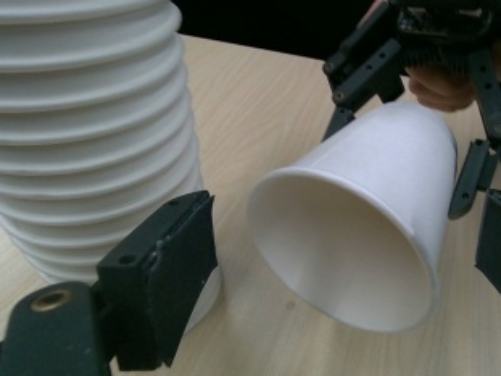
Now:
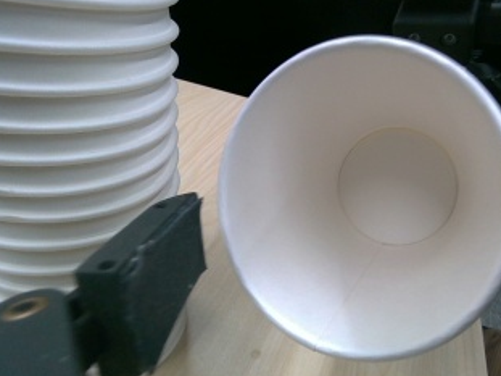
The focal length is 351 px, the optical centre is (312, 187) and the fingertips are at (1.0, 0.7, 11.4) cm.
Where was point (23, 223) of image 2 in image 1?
[53, 200]
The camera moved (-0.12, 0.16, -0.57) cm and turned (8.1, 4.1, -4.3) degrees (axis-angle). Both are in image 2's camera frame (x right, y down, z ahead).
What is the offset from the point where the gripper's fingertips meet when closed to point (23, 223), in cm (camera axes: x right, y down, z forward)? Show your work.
Same point in image 1: (53, 200)
Lens distortion: small
Corrected for the turn = (53, 200) rotated by (-8.1, -4.1, 4.3) degrees = (6, 231)
Disparity in x = 6 - 23 = -17 px
Pixels from centre = 6 - 312 = -306 px
Depth = (focal length × move right - pixels from centre × move ahead) / disparity = (351 × (-0.12) - (-306) × (-0.57)) / (-17) = (-42.12 - 174.42) / (-17) = -216.54 / (-17) = 12.7 cm
Right of the camera = (x - centre x) × depth / focal length = (23 - 312) × 12.7 / 351 = -10.5 cm
Down from the camera = (y - centre y) × depth / focal length = (223 - 187) × 12.7 / 351 = 1.3 cm
From the fingertips = (right, down, depth) - fingertips = (-10.5, 1.3, 12.7) - (1.0, 0.7, 11.4) = (-11.5, 0.6, 1.3) cm
Would closing now pinch that exact spot? no
